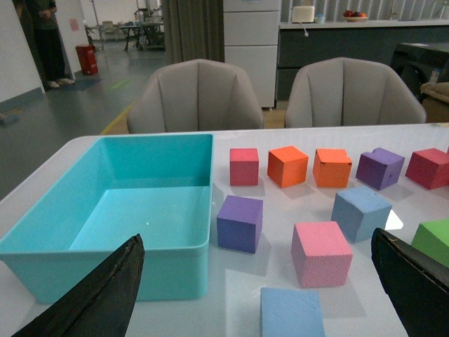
Question: Gripper-frame vertical error to the pink cube at (321, 253) (millimetres)? Answer in JSON. Count down as positive.
Answer: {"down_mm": 187}

Question: How far am I from the light-blue block at (290, 312), measured at the fingertips (millimetres)? Answer in JSON.
Answer: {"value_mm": 218}

Question: For alignment with the pink cube at (321, 253), is a rightward move of the end effector required? Answer in JSON.
Answer: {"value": true}

Question: Are my finger tips less than 400 millimeters off from the purple cube at (239, 217)? Answer in JSON.
Answer: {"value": true}

Question: How much farther forward along the approach axis is the pink cube at (321, 253) than the fingertips (millimetres)? Answer in JSON.
Answer: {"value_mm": 169}

